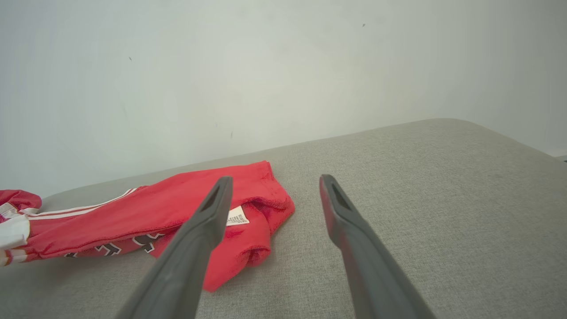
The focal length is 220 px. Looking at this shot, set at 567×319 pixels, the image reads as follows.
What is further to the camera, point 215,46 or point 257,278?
point 215,46

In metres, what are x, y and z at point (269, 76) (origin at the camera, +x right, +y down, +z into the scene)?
(-0.029, -0.211, 0.550)

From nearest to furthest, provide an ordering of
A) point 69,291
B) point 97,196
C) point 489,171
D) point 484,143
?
point 69,291 < point 489,171 < point 484,143 < point 97,196

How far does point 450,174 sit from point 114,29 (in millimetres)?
731

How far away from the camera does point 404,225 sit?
221mm

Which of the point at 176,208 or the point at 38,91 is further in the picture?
the point at 38,91

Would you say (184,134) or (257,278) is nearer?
(257,278)

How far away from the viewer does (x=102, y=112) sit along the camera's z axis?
1.928 ft

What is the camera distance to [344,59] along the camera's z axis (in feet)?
1.75

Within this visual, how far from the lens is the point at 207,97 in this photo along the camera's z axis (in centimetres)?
57.3

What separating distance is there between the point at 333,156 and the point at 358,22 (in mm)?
348

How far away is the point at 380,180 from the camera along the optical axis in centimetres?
29.0

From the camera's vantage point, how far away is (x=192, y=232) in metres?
0.08

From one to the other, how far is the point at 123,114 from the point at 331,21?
59.3cm

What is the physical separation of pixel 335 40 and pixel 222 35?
0.27m

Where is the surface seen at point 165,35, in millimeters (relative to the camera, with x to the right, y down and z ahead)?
(-273, -295, 505)

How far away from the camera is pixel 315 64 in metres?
0.54

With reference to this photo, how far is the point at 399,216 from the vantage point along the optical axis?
23.2 centimetres

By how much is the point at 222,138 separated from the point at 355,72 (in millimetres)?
401

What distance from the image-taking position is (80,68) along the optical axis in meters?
0.53

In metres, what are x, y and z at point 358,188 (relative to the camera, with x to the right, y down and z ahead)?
(0.100, 0.037, 0.283)

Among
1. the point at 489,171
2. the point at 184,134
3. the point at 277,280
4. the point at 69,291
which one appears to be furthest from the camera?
the point at 184,134

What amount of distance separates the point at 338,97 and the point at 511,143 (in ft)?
1.17
